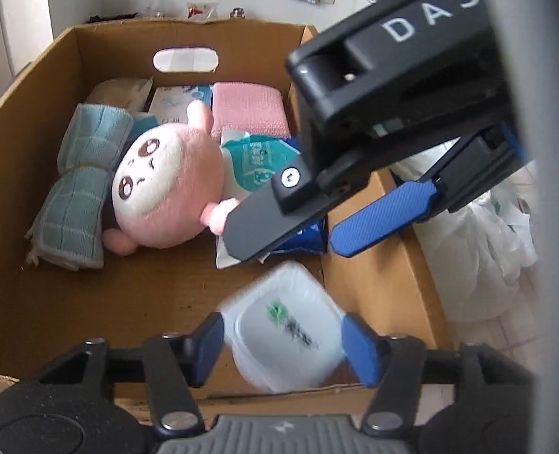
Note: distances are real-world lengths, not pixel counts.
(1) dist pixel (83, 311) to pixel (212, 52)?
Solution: 0.332 m.
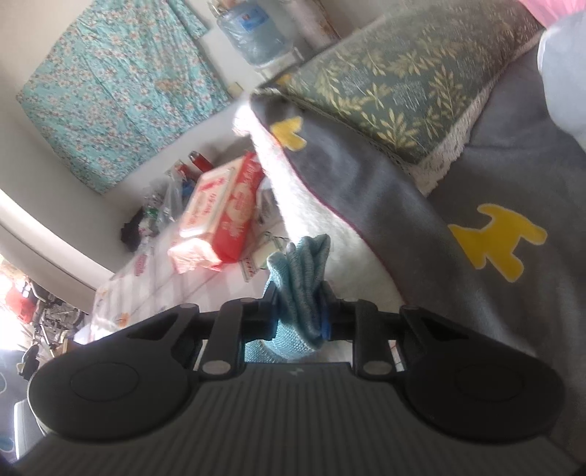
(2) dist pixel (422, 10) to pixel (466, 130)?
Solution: 0.235 m.
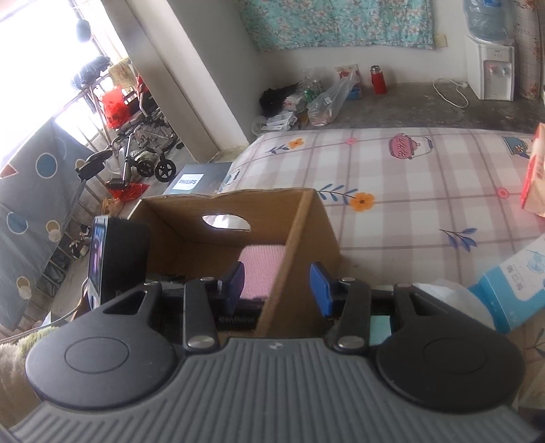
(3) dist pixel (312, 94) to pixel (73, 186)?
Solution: 2.228 m.
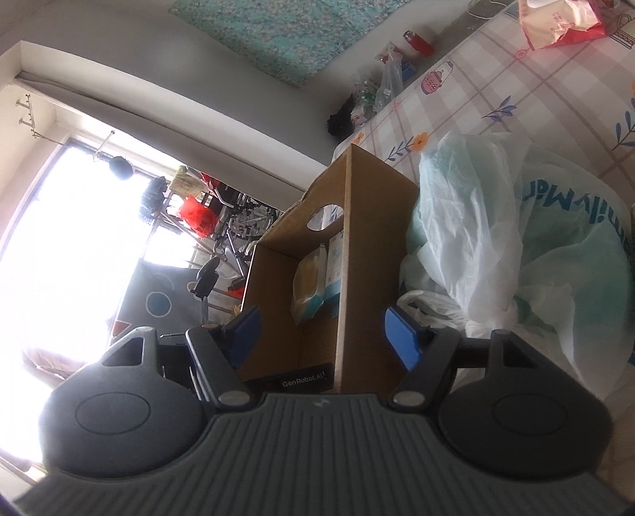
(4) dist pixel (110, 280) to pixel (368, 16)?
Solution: 2.940 m.
